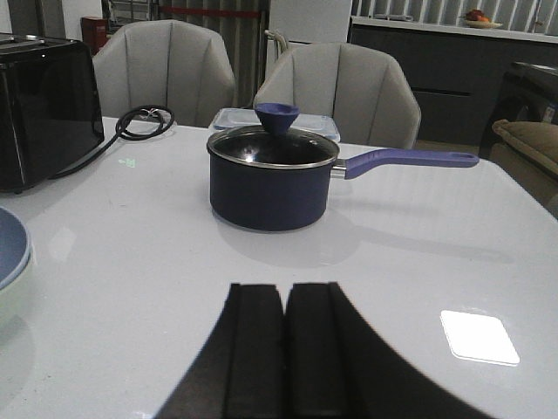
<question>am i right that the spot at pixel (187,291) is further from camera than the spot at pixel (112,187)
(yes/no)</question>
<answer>No.</answer>
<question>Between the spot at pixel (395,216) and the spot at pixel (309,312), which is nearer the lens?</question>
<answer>spot at pixel (309,312)</answer>
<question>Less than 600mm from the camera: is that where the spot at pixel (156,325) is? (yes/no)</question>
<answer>Yes.</answer>
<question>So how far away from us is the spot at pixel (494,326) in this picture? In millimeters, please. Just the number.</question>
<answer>410</answer>
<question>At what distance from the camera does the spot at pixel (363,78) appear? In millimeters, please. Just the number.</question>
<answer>1299</answer>
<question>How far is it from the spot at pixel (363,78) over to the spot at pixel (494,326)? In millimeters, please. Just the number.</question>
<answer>1014</answer>
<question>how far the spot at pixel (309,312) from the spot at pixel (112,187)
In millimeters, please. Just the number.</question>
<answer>571</answer>
